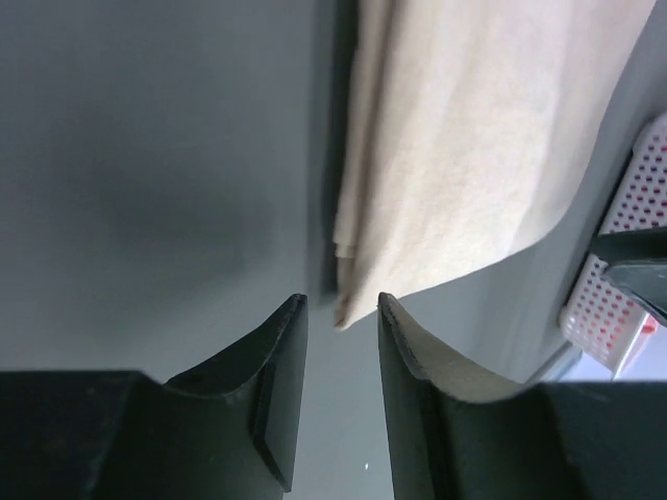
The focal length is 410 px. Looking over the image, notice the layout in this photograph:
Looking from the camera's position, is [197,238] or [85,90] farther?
[197,238]

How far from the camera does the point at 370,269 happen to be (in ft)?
0.55

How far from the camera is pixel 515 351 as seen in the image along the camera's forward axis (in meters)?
0.47

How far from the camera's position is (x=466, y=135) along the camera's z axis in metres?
0.17

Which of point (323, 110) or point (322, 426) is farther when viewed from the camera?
point (322, 426)

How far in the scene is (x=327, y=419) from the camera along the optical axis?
24.3 cm

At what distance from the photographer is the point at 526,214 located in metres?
0.25

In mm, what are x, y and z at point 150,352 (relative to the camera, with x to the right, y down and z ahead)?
(-67, 36, 144)

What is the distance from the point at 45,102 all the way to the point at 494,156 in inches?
6.99

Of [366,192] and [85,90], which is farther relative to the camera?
[366,192]

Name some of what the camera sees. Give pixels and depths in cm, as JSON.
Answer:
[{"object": "basket wall", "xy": [638, 198], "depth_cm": 45.8}, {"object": "tan shirt", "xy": [470, 147], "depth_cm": 18.1}]

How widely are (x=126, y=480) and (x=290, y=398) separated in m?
0.07

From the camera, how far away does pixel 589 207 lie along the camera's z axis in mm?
442

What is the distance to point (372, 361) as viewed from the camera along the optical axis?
0.25 m

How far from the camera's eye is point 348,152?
15.7cm

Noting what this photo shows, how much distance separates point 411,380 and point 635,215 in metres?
0.51

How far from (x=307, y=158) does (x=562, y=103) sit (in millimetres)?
161

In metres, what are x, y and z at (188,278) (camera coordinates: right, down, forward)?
(-0.053, 0.010, 0.142)
